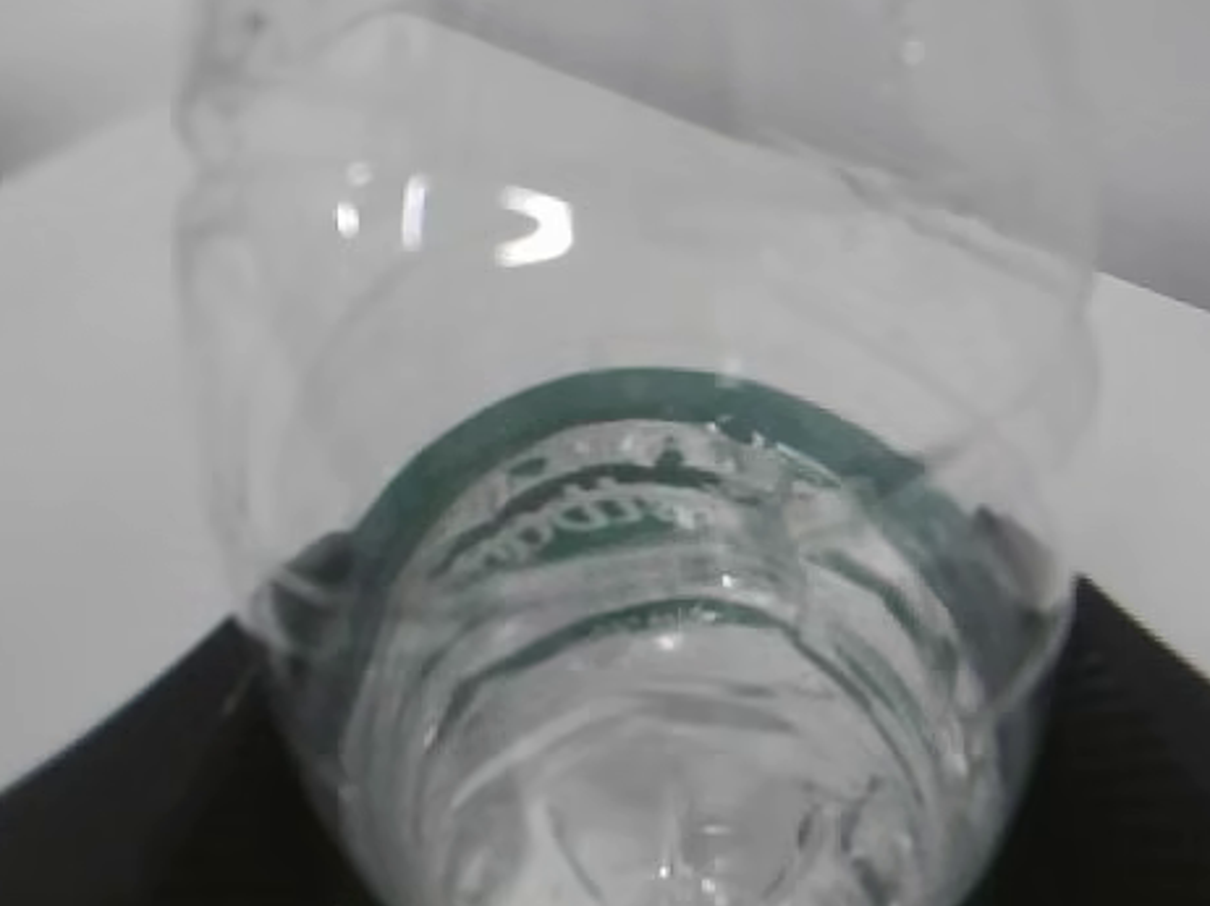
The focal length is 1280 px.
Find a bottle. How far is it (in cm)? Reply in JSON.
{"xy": [635, 221], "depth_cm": 34.6}
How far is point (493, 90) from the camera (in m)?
0.398
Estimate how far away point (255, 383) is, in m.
0.293
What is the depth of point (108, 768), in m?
0.080
